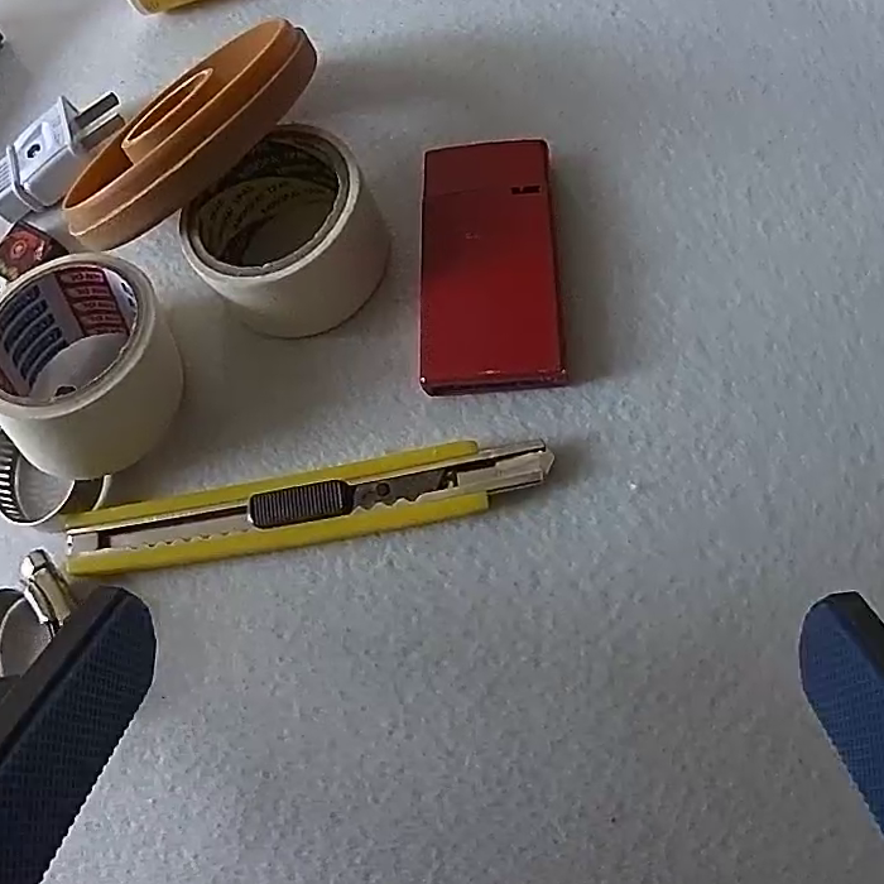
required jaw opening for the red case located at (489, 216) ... 33 mm
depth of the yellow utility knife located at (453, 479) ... 177 mm
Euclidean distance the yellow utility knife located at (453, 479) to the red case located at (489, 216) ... 66 mm
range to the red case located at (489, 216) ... 194 mm
